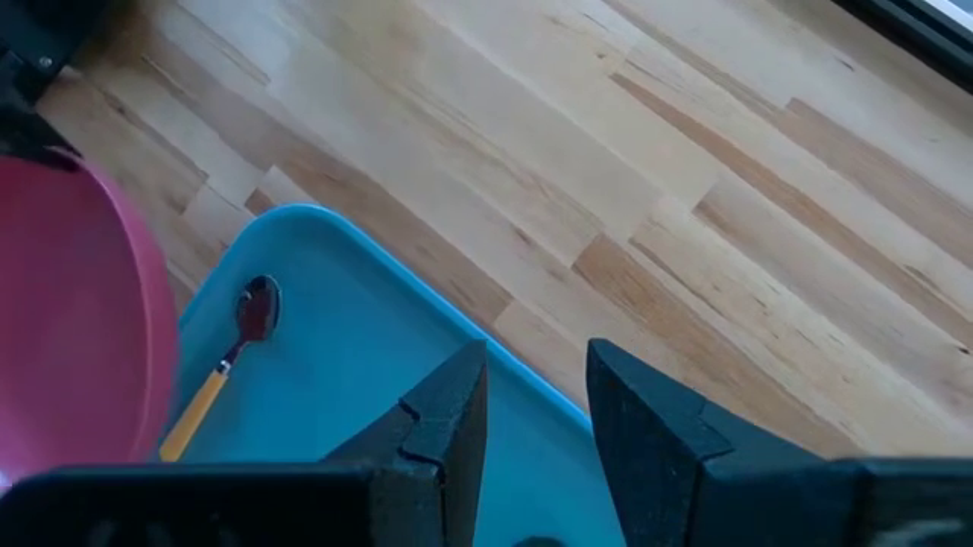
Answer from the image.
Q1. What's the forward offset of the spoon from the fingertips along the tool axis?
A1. ~269 mm

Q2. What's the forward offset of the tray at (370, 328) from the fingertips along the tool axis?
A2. ~267 mm

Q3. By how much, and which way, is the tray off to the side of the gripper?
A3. Left by 114 mm

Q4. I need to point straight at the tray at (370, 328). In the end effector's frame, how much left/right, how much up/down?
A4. Left by 114 mm; down by 129 mm

